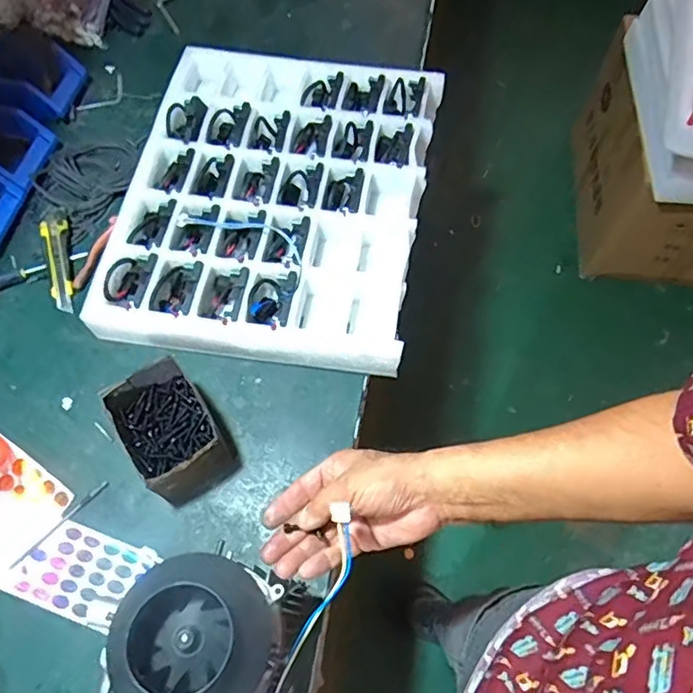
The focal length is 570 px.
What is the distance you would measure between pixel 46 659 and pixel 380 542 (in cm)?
44.6

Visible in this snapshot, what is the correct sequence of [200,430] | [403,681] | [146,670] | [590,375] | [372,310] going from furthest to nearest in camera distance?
1. [590,375]
2. [403,681]
3. [372,310]
4. [200,430]
5. [146,670]

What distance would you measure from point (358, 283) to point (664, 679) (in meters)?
0.674

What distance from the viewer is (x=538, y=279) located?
68.16 inches

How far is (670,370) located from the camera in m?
1.618

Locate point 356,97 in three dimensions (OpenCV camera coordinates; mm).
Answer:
(17, -420, 960)

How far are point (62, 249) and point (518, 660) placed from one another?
31.29 inches

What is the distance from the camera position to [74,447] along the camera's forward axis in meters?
0.751

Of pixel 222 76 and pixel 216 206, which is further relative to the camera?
pixel 222 76

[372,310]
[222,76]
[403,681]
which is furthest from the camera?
[403,681]

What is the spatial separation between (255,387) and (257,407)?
0.094ft

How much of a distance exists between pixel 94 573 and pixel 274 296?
423 millimetres

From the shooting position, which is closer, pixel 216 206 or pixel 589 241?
pixel 216 206

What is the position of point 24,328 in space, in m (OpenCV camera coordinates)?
(-0.459, -0.025, 0.813)

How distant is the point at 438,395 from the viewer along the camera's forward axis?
1501 mm

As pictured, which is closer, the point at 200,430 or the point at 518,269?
the point at 200,430

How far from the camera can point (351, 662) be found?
1266 mm

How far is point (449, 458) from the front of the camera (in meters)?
0.458

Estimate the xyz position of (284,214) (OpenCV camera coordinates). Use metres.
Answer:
(-0.092, -0.193, 0.836)

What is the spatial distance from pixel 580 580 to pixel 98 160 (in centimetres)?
89.2

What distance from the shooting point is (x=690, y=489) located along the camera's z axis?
390 mm

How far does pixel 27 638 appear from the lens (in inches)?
25.97

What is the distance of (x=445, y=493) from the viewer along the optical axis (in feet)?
1.495
